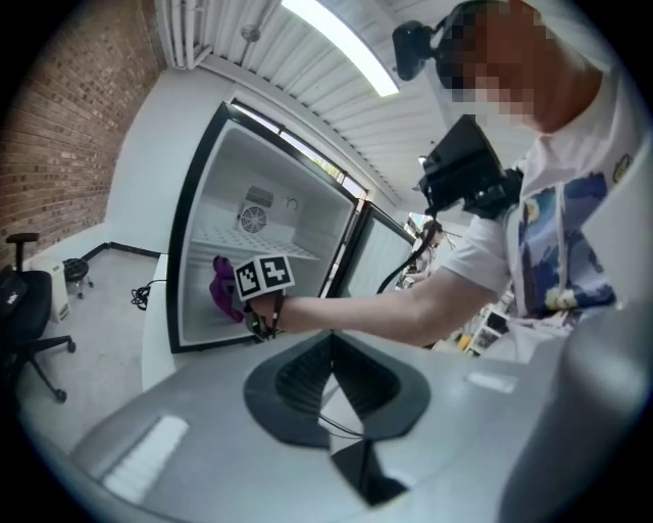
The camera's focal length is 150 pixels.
Looking at pixel (366, 138) and pixel (328, 156), the one further back is pixel (328, 156).
Looking at pixel (336, 172) and pixel (218, 349), the one further back is pixel (336, 172).
Looking at pixel (407, 135) and pixel (328, 296), the one further back is pixel (407, 135).
distance from pixel (328, 156) to pixel (218, 349) is roughly 3.45 metres
Pixel (360, 222) is at a depth of 0.40 metres.
